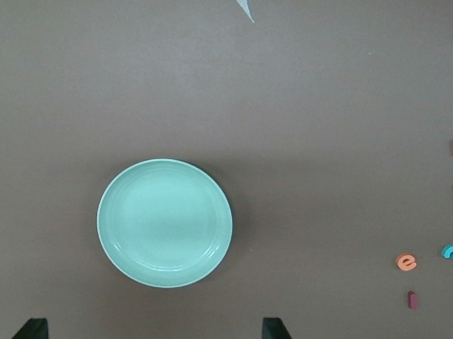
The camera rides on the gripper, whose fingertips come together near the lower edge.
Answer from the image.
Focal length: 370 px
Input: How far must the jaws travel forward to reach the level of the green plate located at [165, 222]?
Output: 38.4 cm
